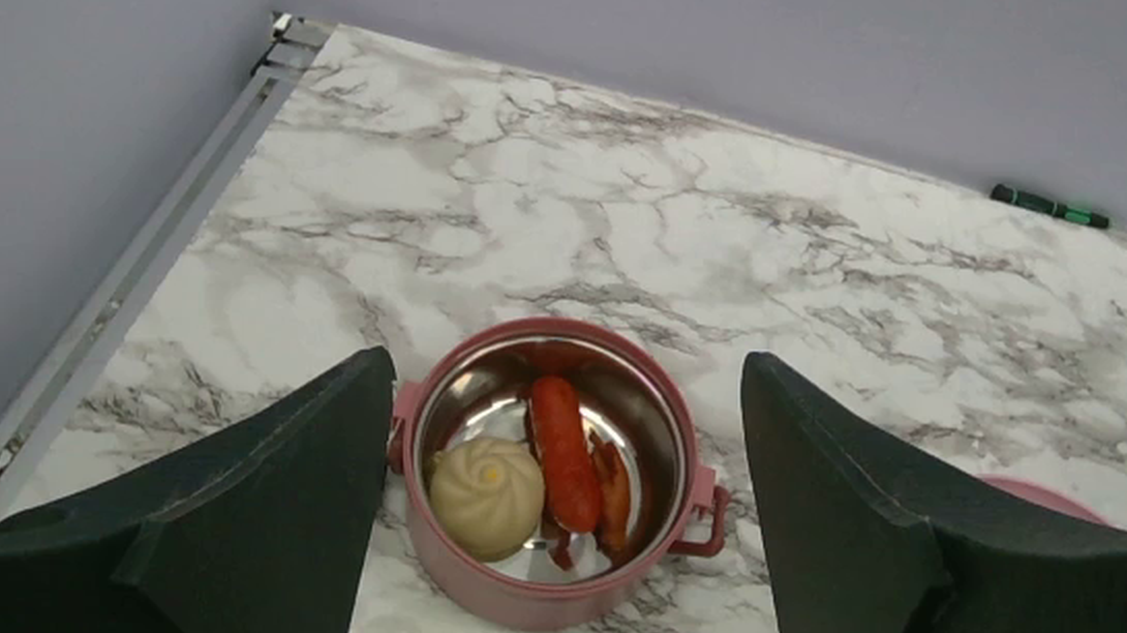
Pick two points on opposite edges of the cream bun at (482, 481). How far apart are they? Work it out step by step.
True span ~ 6.1 cm
Opposite edges: (462, 441), (517, 550)
Span in the image = sqrt((517 - 462)**2 + (550 - 441)**2) = 122 px
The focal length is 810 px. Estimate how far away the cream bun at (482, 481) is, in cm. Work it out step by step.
Distance = focal length * true span / span in the image = 810 * 6.1 / 122 = 40.5 cm
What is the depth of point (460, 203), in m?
0.563
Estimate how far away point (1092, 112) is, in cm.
60.8
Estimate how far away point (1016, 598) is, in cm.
5.2
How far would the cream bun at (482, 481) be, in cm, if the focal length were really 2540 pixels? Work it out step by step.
Distance = focal length * true span / span in the image = 2540 * 6.1 / 122 = 127.0 cm
